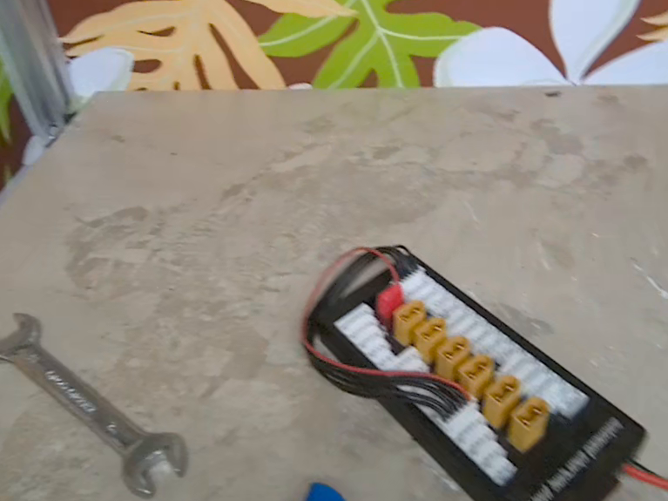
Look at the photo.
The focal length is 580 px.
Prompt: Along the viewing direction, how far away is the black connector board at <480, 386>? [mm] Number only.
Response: 257

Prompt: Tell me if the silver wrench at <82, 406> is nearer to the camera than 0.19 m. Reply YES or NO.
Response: NO

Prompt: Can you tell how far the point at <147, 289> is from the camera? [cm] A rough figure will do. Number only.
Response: 34

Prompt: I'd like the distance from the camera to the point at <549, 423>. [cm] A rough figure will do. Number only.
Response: 25

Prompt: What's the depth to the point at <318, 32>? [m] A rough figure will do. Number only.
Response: 0.49

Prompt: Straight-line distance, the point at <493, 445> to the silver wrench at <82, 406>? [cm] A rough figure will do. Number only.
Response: 19

